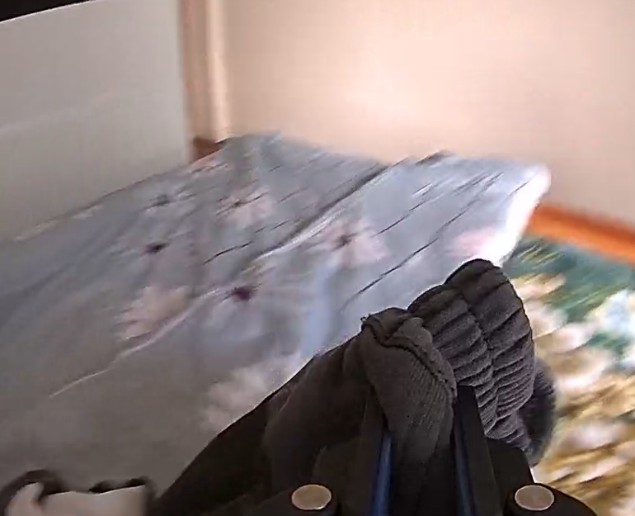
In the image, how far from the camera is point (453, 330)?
0.111 m

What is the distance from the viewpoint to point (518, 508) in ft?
0.213

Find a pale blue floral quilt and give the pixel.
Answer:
(208, 261)

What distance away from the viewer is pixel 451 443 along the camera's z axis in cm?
9.1

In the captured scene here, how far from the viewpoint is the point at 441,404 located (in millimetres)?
93

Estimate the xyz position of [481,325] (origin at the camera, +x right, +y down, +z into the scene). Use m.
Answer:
(0.038, 0.016, 0.113)

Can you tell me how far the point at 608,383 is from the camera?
43.3cm

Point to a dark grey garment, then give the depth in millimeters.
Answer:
(455, 335), 110 millimeters

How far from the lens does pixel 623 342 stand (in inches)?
18.82

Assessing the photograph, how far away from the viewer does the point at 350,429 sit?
0.322 ft

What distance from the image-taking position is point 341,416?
0.101 meters
